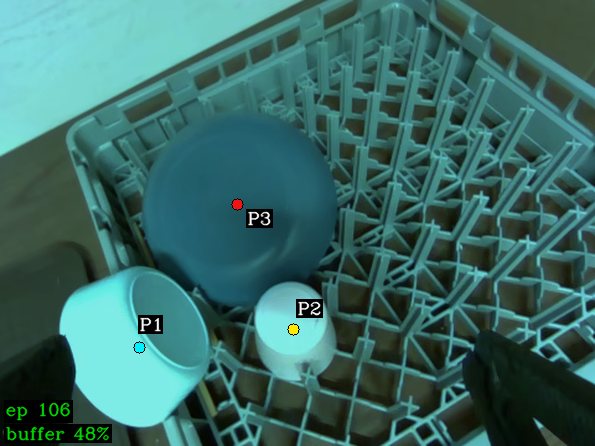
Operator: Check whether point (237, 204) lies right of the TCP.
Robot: No
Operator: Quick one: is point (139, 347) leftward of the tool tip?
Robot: Yes
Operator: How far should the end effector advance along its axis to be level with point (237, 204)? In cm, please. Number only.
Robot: 26.3
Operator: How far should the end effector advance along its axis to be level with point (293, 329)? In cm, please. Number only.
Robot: 17.3
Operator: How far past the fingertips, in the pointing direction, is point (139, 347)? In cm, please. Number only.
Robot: 13.0
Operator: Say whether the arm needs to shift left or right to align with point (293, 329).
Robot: right
